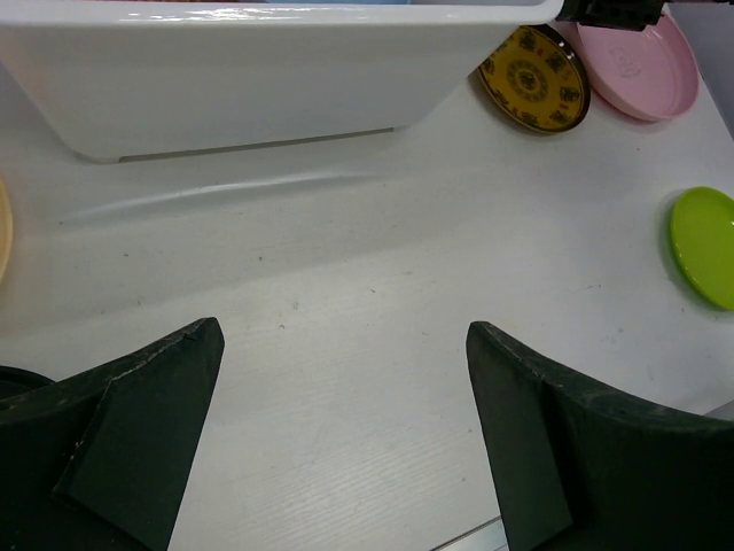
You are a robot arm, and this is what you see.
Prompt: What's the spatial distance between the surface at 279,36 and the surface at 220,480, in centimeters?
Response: 27

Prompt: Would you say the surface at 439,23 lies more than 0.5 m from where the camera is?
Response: No

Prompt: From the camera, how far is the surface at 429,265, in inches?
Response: 16

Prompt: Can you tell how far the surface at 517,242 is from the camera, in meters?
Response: 0.43

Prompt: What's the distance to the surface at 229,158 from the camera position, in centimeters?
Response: 36

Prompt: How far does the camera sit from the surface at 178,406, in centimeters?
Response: 12

